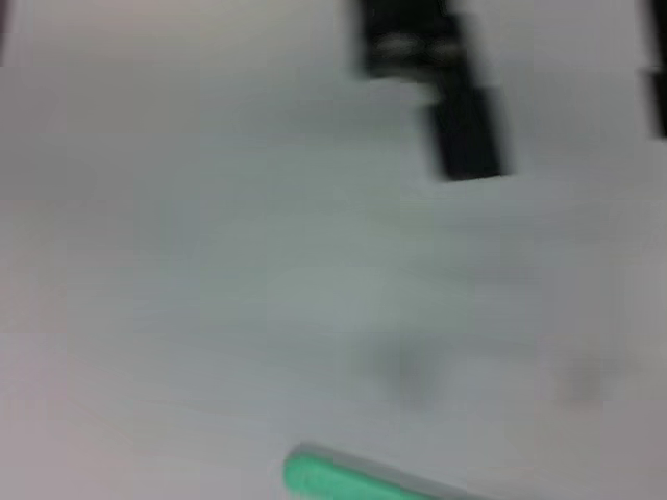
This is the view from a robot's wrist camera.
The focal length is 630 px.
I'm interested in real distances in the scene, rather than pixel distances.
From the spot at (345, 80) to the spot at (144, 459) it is 7.2 inches.
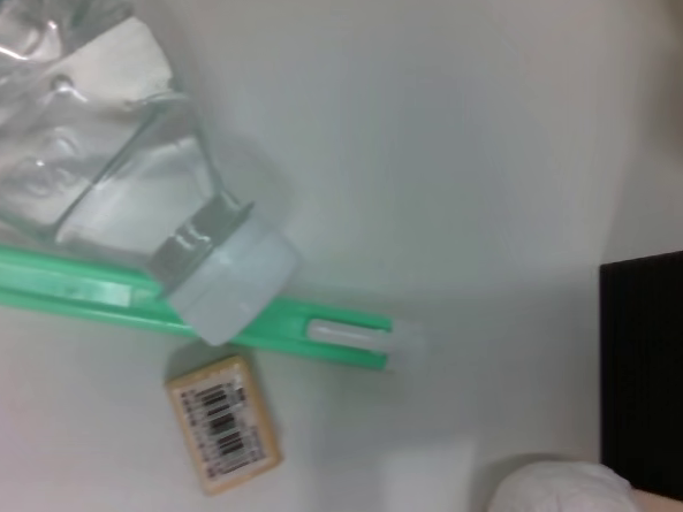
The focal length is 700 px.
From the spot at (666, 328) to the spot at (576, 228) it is 1.8 inches.
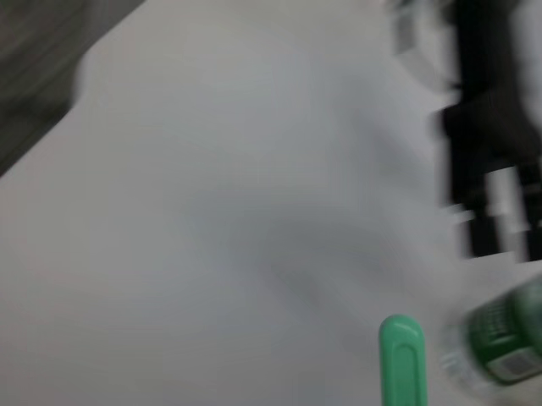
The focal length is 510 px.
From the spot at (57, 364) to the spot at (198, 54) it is 11.1 inches.
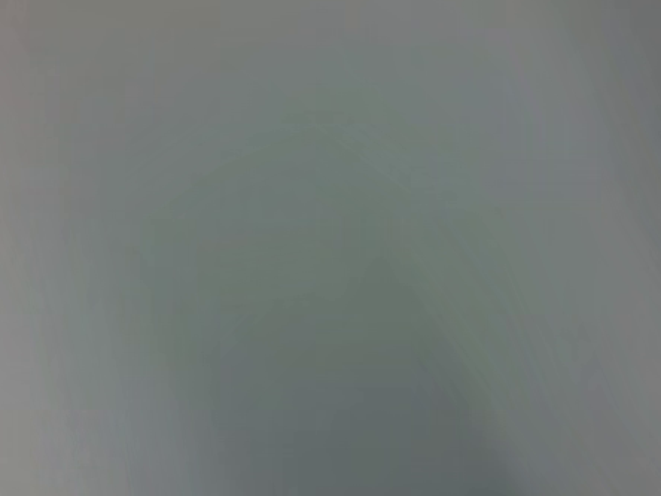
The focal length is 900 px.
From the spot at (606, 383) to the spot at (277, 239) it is 3.1 inches.
